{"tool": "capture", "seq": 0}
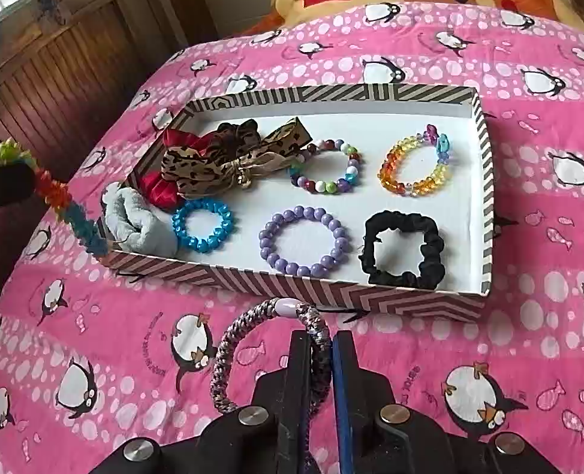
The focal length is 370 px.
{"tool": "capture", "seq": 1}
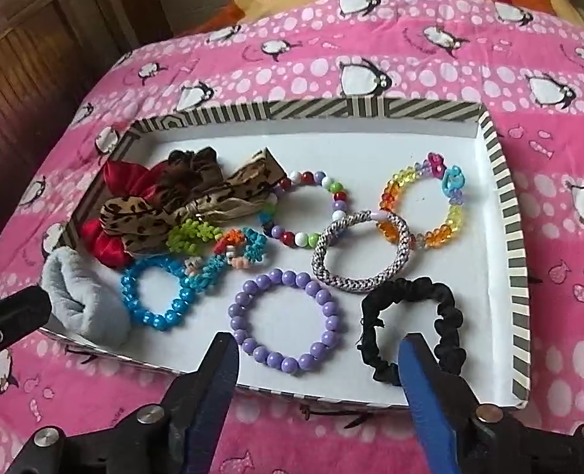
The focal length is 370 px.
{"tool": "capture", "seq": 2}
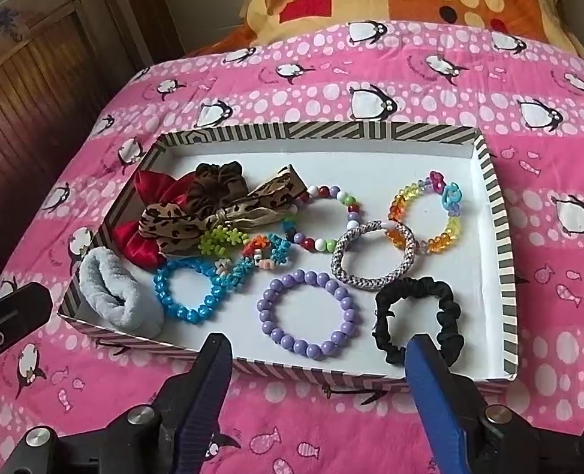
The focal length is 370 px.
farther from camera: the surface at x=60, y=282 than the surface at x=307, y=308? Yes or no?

Yes.

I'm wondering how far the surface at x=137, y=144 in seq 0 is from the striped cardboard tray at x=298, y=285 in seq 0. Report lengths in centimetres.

35.2cm.

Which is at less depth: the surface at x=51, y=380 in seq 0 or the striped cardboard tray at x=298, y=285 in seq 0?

The striped cardboard tray at x=298, y=285 in seq 0.

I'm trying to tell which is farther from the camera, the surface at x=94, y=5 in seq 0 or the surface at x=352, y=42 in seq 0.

The surface at x=94, y=5 in seq 0.

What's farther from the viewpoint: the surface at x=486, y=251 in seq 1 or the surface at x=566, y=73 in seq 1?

The surface at x=566, y=73 in seq 1.

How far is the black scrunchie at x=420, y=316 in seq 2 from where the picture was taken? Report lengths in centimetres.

23.1cm.

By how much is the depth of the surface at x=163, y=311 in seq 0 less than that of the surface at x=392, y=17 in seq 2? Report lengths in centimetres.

16.3cm.

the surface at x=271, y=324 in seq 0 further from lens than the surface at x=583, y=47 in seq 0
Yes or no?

No.

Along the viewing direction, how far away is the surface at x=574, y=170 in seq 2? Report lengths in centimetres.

28.0cm.

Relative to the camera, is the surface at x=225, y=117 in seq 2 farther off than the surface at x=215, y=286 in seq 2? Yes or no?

Yes.

